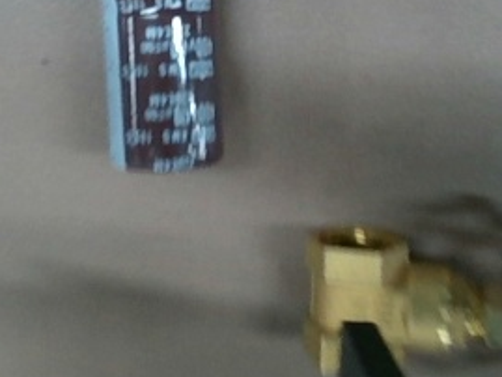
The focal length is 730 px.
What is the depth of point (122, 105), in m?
0.182
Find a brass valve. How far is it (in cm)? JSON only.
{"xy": [458, 305], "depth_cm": 17.9}
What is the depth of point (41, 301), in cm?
21.1
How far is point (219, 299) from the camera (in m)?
0.208
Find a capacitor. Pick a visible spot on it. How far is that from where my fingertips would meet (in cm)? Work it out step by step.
Where the fingertips would meet: at (137, 365), depth ≈ 16.4 cm
Capacitor: at (165, 77), depth ≈ 18.0 cm
Forward = object depth − fingertip depth = 18.0 − 16.4 = 1.6 cm
Right of the fingertips ≈ 0.6 cm
Down from the fingertips ≈ -6.6 cm
Distance = √(forward² + right² + down²) = √(1.6² + 0.6² + (-6.6)²) = 6.8 cm
